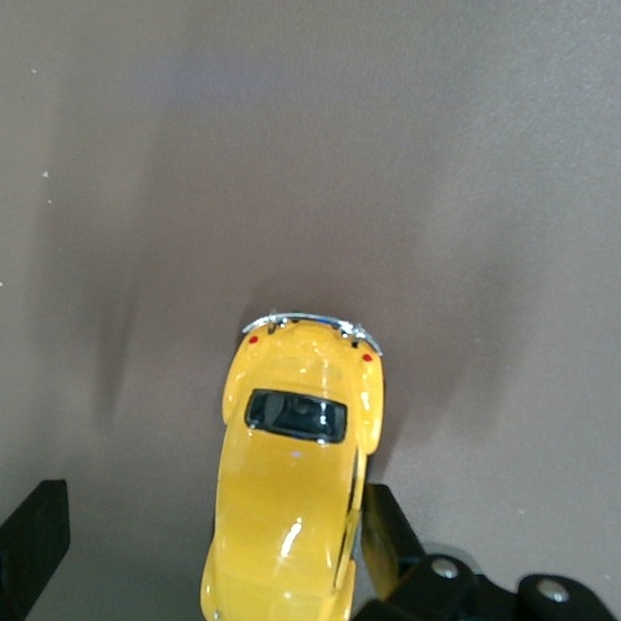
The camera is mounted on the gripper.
The Euclidean distance from the gripper fingertips to the yellow beetle car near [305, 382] is 0.06 m.
